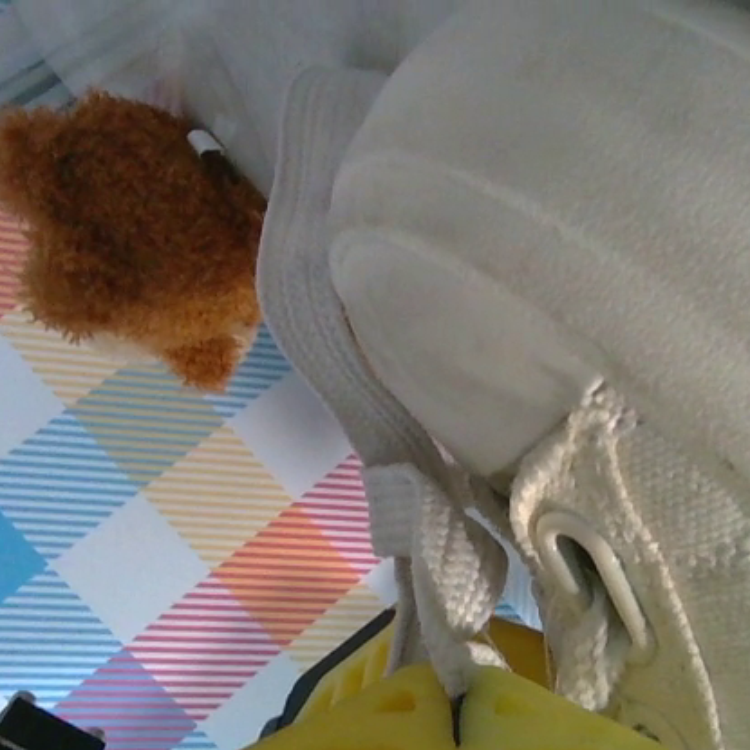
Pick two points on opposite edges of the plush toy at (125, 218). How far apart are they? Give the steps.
Actual size ≈ 10.3 cm
Opposite edges: (79, 341), (166, 113)
Size in pixels = √((166 − 79)² + (341 − 113)²) = 244 px
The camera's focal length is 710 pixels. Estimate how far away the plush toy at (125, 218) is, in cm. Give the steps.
Depth = focal length × actual size ÷ size in pixels = 710 × 10.3 ÷ 244 = 30.0 cm
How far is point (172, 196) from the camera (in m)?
0.29
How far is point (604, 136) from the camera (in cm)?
7.3
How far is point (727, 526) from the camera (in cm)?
7.5
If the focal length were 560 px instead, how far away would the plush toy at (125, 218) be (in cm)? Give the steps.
Depth = focal length × actual size ÷ size in pixels = 560 × 10.3 ÷ 244 = 23.6 cm
